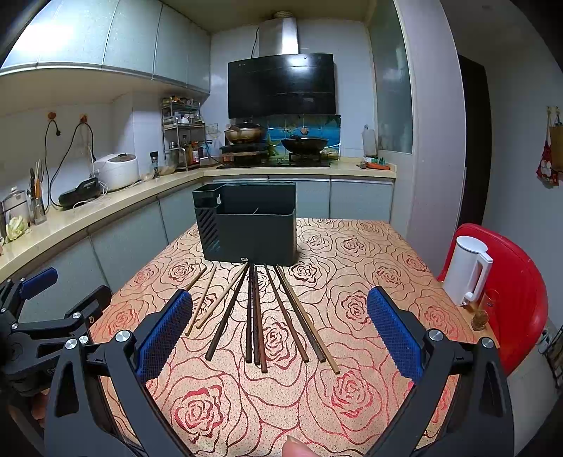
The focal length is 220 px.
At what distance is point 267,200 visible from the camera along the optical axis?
17.40 inches

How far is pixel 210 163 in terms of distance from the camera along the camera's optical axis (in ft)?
5.105

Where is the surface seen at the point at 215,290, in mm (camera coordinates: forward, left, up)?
(375, 117, -111)

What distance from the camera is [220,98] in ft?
5.264

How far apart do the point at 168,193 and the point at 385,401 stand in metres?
1.151

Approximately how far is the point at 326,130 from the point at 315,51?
719mm

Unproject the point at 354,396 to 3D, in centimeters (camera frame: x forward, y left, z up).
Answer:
(17.8, -8.4, -18.5)

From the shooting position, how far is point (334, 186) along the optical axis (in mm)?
1197

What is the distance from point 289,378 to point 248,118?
5.968 feet

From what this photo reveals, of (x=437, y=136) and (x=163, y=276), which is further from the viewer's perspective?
(x=437, y=136)

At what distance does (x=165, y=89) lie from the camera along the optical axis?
3.770 feet

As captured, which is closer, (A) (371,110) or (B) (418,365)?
(B) (418,365)

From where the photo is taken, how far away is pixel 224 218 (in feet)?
1.407

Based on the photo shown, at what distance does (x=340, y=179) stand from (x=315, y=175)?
0.145 metres

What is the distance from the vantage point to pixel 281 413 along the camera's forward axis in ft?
0.548

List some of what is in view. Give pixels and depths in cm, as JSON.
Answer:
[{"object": "dark plastic utensil holder", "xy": [250, 225], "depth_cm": 42.4}, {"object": "rose-patterned tabletop", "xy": [352, 246], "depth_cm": 51.8}]

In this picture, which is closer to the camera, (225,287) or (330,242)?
(225,287)

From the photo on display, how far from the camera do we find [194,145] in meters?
1.567
